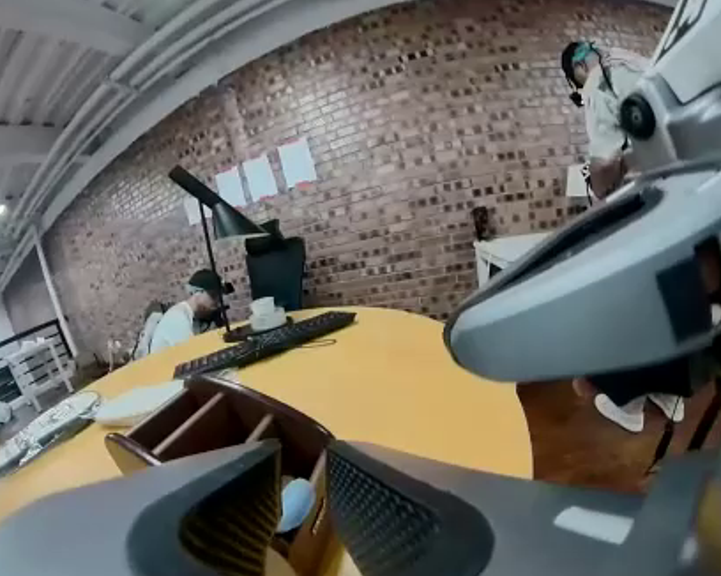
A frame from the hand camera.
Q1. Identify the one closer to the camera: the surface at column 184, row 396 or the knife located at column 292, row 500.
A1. The nearer one is the knife located at column 292, row 500.

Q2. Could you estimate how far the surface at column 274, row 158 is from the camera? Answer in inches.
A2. Roughly 68.6 inches.

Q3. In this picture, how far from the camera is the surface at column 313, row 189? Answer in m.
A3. The camera is 1.759 metres from the surface at column 313, row 189.

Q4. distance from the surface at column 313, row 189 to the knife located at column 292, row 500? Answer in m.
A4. Just about 1.846 metres.

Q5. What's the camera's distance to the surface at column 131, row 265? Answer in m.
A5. Somewhere near 2.215 metres.

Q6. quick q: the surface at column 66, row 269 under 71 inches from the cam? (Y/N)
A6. N

